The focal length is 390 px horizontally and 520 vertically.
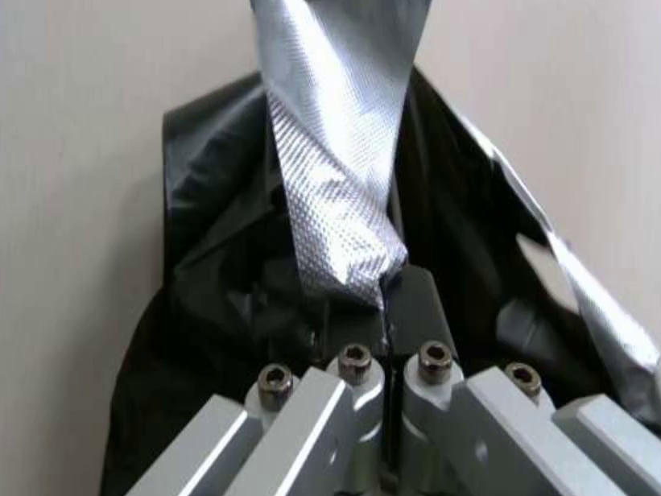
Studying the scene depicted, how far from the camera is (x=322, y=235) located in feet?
0.404

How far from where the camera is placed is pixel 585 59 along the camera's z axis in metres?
0.481

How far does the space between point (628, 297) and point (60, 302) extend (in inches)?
29.11

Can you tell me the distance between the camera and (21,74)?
24.5 cm

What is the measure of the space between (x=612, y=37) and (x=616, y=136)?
0.331ft

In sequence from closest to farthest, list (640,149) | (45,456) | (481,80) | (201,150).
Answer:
(201,150) < (45,456) < (481,80) < (640,149)

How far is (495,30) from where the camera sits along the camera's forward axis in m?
0.409

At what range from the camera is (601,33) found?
486 mm

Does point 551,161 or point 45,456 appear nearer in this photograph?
point 45,456

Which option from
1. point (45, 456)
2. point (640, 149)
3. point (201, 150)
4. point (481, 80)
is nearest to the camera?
point (201, 150)

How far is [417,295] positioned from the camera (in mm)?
127

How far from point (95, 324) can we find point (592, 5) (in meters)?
0.585

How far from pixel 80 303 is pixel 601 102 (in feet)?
1.990

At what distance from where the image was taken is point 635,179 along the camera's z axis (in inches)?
22.50

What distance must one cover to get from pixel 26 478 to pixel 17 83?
0.204 metres

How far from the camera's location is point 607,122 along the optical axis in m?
0.520

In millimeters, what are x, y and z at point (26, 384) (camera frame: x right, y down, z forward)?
(-210, 71, 270)

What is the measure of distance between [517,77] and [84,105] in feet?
1.364

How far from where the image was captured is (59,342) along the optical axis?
276mm

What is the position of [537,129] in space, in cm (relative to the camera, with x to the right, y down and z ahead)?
(24.5, -10.6, 46.0)

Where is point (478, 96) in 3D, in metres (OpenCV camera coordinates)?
(0.156, -0.120, 0.412)

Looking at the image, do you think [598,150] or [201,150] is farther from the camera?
[598,150]

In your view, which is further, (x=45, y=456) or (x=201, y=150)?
(x=45, y=456)
